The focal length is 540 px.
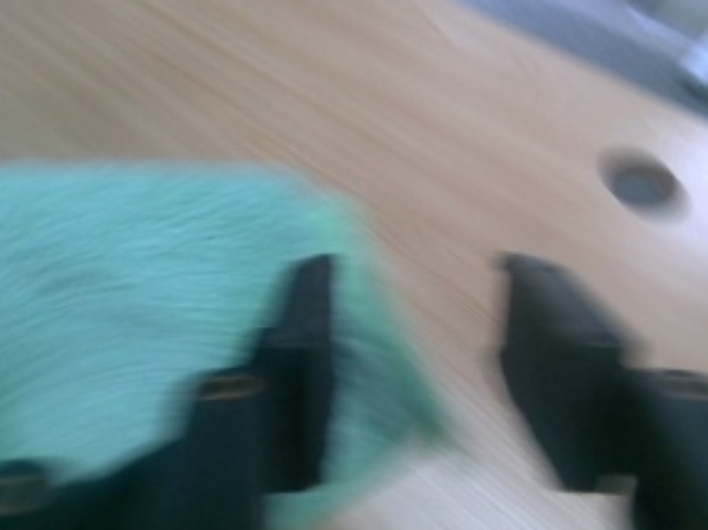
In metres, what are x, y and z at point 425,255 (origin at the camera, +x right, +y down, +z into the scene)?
(0.039, -0.005, 0.289)

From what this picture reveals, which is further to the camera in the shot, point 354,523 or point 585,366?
point 354,523

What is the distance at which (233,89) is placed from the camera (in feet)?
1.140

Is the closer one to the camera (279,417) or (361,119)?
(279,417)

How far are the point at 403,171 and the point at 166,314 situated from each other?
0.155 metres

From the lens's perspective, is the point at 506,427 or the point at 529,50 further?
the point at 529,50

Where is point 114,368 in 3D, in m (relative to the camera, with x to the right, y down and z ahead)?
(-0.110, 0.048, 0.250)

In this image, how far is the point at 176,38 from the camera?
0.371 metres

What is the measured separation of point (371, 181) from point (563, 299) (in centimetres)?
23.9

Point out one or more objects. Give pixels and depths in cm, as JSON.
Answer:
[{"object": "cloth", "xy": [75, 292], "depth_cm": 26.9}]

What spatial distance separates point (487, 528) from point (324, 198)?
185 mm

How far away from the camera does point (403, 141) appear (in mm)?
331

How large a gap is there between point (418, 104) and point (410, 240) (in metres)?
0.107

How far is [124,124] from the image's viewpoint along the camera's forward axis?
32.8 cm

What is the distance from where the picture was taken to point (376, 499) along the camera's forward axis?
226 mm

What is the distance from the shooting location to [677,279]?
0.941ft

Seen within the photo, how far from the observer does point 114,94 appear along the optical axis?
341mm

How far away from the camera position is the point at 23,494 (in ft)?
0.191
